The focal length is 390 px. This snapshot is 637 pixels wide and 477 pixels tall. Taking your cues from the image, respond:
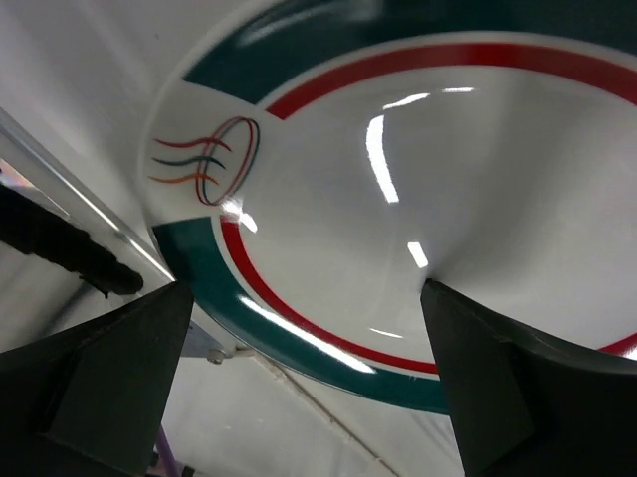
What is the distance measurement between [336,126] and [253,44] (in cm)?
3.2

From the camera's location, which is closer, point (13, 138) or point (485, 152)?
point (485, 152)

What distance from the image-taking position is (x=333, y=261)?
155 millimetres

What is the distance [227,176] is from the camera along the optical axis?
0.122 metres

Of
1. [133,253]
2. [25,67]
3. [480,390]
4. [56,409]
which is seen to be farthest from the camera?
[133,253]

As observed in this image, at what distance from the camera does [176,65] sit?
0.352 feet

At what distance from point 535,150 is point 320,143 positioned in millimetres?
56

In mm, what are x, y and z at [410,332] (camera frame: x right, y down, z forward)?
(41, 43, 181)

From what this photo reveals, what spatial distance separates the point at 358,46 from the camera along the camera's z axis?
8.2cm

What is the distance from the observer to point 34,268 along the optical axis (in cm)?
16.7

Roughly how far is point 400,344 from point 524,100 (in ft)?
0.425

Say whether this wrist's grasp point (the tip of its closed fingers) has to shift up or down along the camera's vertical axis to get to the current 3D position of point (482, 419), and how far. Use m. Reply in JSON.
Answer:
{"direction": "down", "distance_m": 0.025}

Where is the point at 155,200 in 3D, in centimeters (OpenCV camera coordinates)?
(-5.2, -1.2, 12.2)

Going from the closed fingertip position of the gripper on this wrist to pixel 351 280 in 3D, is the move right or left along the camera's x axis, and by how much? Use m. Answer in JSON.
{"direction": "right", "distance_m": 0.019}

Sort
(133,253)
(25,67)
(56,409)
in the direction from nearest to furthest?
(56,409) < (25,67) < (133,253)

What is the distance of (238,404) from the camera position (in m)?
0.341

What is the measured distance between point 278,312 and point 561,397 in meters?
0.133

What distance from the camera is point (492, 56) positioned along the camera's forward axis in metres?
0.080

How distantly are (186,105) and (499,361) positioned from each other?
3.63 inches

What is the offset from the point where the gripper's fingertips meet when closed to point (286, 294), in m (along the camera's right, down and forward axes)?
(-0.009, 0.006, 0.026)

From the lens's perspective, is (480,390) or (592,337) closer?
(480,390)

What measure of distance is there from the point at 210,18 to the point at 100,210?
111 millimetres

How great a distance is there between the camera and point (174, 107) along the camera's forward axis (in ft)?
0.304

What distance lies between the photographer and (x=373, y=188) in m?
0.120

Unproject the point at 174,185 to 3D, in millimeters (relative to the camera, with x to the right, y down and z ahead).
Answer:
(-45, -16, 119)

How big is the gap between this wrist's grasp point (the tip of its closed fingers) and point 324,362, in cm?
6.3
